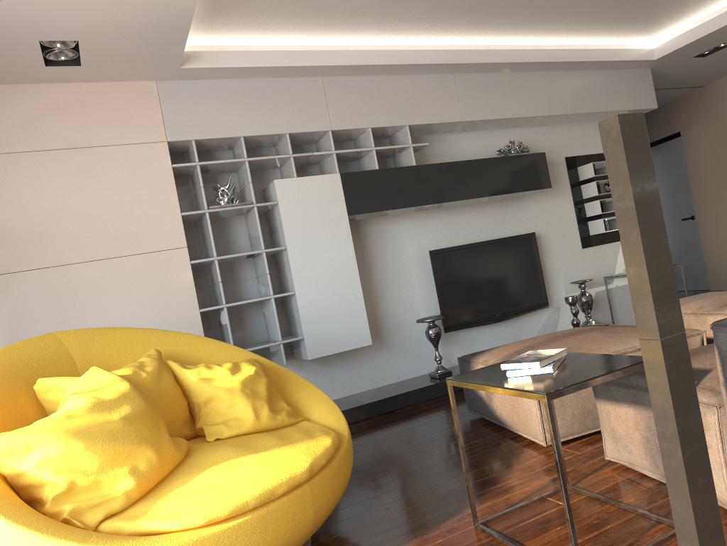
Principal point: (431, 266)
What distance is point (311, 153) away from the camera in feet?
14.8

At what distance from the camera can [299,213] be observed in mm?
4425

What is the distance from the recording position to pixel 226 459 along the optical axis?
2.22 m

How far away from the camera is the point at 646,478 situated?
2461 mm

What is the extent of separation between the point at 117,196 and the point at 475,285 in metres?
2.80

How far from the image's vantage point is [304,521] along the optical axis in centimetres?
214

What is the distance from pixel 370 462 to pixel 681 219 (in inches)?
254

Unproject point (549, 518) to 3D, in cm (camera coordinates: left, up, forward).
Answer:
(-42, -91, 227)

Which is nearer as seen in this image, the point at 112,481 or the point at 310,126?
the point at 112,481

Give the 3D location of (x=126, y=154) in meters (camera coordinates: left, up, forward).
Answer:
(1.93, 0.71, 3.95)

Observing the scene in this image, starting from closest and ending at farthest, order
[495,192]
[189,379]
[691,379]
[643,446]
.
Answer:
[691,379] → [643,446] → [189,379] → [495,192]

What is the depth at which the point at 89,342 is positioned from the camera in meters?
2.67

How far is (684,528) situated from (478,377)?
811 millimetres

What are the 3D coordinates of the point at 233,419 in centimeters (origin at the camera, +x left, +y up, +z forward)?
(80, -62, 253)

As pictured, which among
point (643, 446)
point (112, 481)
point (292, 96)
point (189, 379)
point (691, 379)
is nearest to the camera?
point (691, 379)

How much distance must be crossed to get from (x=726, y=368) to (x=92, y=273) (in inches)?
139

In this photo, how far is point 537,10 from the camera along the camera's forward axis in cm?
461

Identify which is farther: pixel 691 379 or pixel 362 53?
pixel 362 53

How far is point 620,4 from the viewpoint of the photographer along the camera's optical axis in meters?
4.82

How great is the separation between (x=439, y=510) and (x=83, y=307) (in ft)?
8.42

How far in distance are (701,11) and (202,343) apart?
15.9ft

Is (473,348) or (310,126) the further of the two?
(473,348)

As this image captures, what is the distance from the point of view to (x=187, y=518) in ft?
6.08
